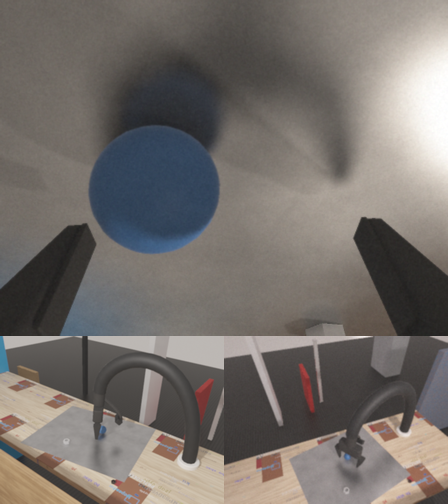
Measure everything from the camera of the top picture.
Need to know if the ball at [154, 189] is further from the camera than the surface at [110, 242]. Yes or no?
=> No.
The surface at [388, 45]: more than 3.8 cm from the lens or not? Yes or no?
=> Yes.
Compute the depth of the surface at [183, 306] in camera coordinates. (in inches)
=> Approximately 7.4 in.
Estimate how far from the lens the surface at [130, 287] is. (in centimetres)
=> Approximately 17.4 cm.
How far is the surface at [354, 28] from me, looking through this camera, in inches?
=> Approximately 3.2 in.
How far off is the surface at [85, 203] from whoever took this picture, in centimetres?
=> Approximately 12.7 cm.
